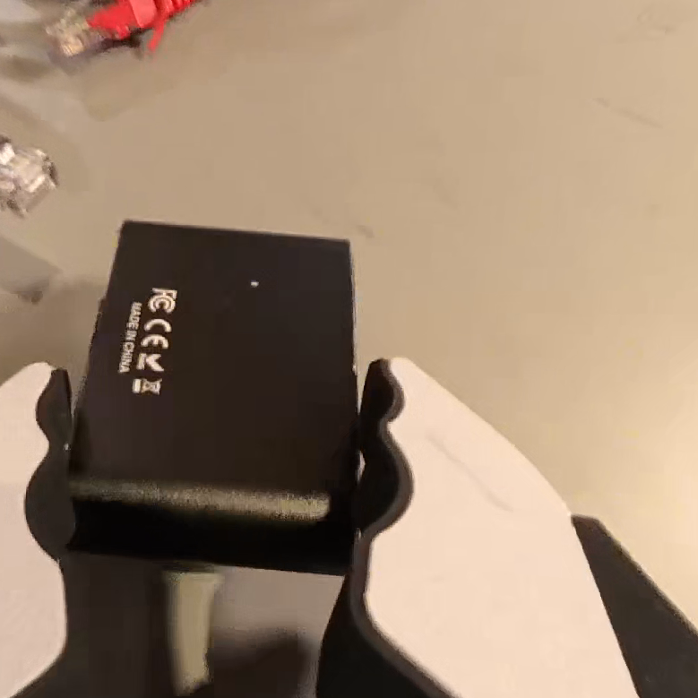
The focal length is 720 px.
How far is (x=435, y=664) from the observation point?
0.07 m

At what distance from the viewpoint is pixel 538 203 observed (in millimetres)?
205

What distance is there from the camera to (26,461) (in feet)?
0.30

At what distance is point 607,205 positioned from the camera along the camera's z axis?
208 millimetres

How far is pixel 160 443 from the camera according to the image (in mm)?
120

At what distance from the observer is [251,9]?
0.22 m

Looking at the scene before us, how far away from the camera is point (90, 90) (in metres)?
0.20
